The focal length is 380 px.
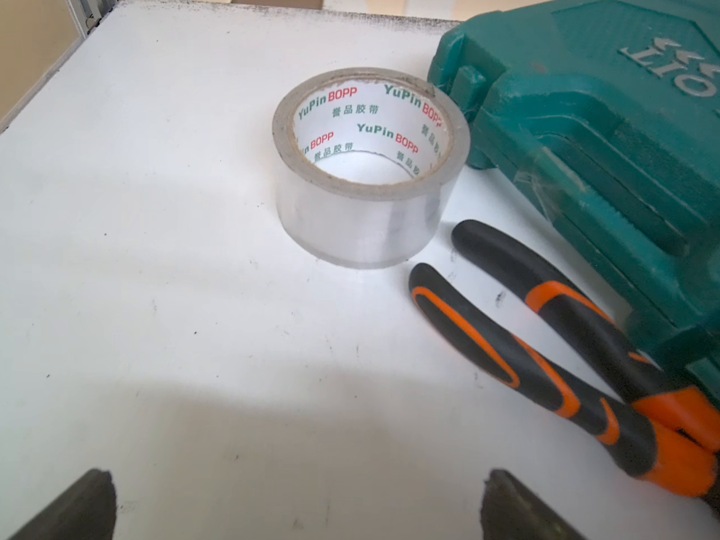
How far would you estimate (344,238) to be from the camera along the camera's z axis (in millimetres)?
177

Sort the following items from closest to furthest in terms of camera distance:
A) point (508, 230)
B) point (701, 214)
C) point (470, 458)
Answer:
point (470, 458) < point (701, 214) < point (508, 230)

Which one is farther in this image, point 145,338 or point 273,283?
point 273,283

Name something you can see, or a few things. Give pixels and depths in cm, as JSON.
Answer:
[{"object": "green case", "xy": [669, 175], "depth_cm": 18.9}, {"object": "pliers", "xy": [598, 338], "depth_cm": 17.2}]

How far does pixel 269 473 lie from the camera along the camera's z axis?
136 millimetres

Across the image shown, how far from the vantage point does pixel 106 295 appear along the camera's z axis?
0.165 meters

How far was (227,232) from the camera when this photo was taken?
0.640 ft

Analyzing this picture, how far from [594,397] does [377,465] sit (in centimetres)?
8.3

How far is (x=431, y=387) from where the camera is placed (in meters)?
0.165

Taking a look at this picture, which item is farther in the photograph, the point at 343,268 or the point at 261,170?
the point at 261,170

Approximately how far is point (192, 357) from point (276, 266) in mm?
58

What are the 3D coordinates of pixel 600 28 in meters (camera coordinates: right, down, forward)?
(0.133, -0.128, 0.240)

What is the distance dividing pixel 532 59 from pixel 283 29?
8.43 inches

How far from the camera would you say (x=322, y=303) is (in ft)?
0.587

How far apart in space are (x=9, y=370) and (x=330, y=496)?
0.145m

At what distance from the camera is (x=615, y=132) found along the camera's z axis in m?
0.204

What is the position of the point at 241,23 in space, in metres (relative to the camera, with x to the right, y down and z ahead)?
(-0.108, -0.208, 0.327)

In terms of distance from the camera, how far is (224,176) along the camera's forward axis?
8.60 inches
